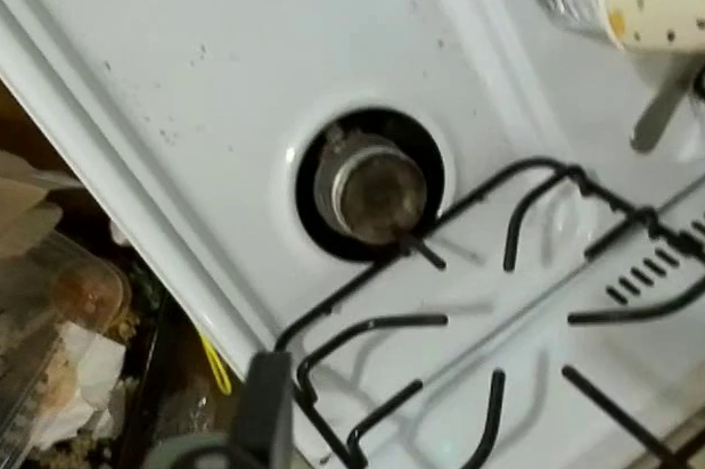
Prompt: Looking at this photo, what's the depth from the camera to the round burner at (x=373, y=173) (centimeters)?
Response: 51.7 cm.

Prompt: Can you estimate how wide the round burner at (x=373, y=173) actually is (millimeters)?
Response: 100 mm.

